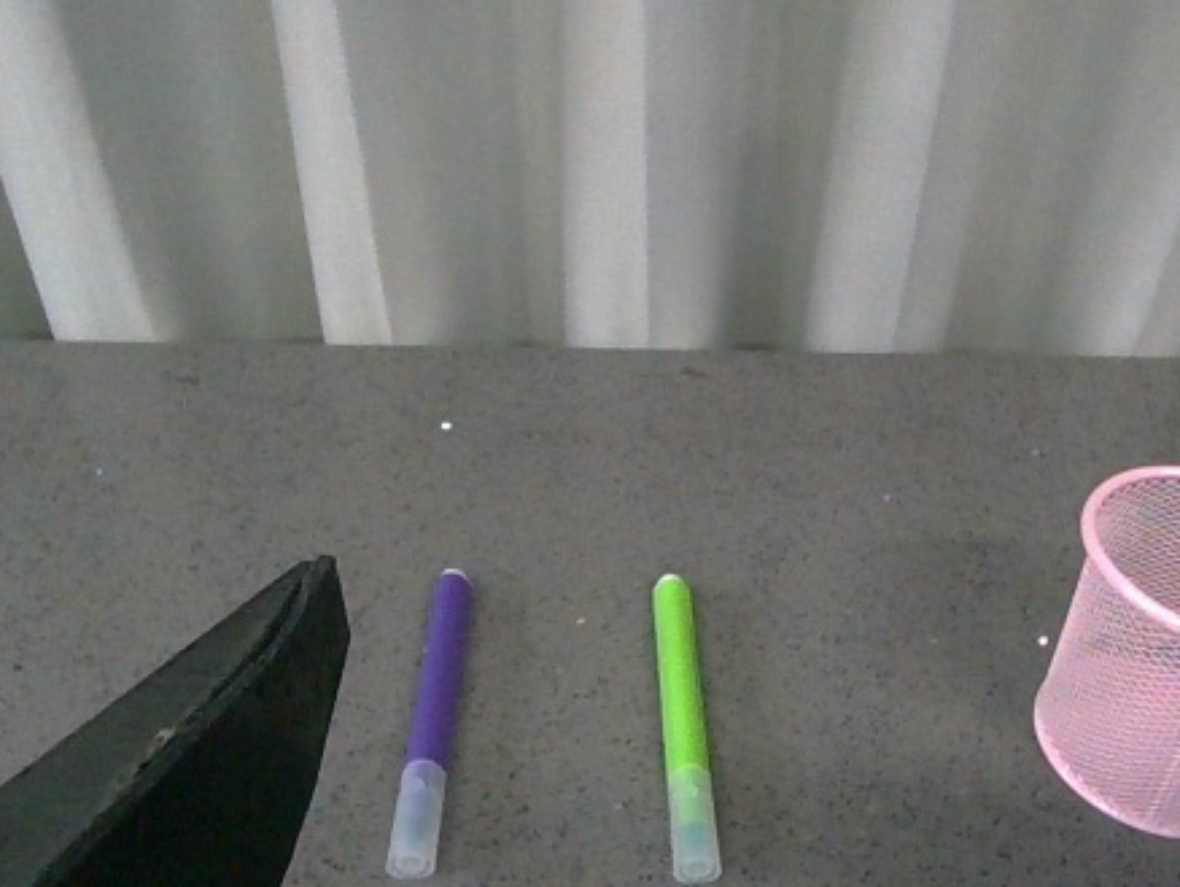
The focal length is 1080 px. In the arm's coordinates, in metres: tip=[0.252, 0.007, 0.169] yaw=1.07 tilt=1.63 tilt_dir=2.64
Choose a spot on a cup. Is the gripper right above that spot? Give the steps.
Cup: at (1140, 753)
Where the gripper would land: below the image
Offset right in the image ≈ 0.155 m
Offset up in the image ≈ 0.183 m
Image right, in the arm's axes = (cos(yaw), sin(yaw)) = (cos(1.07), sin(1.07)) = (0.480, 0.877)
Image up, in the arm's axes = (-sin(yaw), cos(yaw)) = (-0.877, 0.480)
Move = offset right × image right + offset up × image up = 0.155 × (0.480, 0.877) + 0.183 × (-0.877, 0.480) = (-0.086, 0.224) m
Goal = tip + move = (0.252, 0.007) + (-0.086, 0.224) = (0.166, 0.231) m
Length of the move = √((-0.086)² + 0.224²) = 0.240 m
Lined up (within 0.02 m)? 0.240 ≥ 0.02, so no
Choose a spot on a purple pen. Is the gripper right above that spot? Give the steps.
Purple pen: at (437, 699)
Where the gripper would land: below the image
Offset right in the image ≈ -0.090 m
Offset up in the image ≈ 0.225 m
Image right, in the arm's axes = (cos(yaw), sin(yaw)) = (cos(1.07), sin(1.07)) = (0.480, 0.877)
Image up, in the arm's axes = (-sin(yaw), cos(yaw)) = (-0.877, 0.480)
Move = offset right × image right + offset up × image up = -0.090 × (0.480, 0.877) + 0.225 × (-0.877, 0.480) = (-0.241, 0.029) m
Goal = tip + move = (0.252, 0.007) + (-0.241, 0.029) = (0.011, 0.036) m
Length of the move = √((-0.241)² + 0.029²) = 0.243 m
Lined up (within 0.02 m)? 0.243 ≥ 0.02, so no
